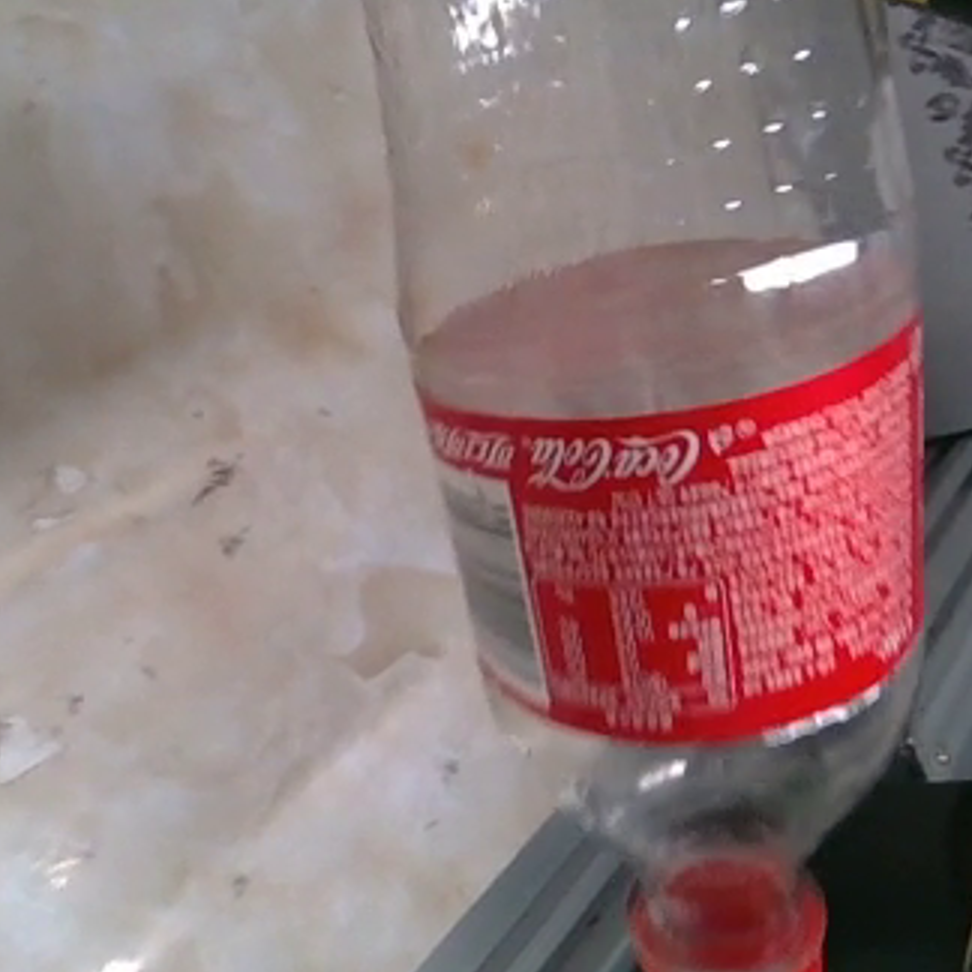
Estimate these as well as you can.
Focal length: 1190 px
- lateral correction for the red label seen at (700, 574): right
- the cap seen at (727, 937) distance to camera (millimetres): 188
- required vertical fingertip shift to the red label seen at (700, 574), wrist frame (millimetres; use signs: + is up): 4
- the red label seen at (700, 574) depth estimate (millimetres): 134
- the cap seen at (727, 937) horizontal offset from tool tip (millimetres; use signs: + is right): 55
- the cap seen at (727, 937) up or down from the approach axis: down
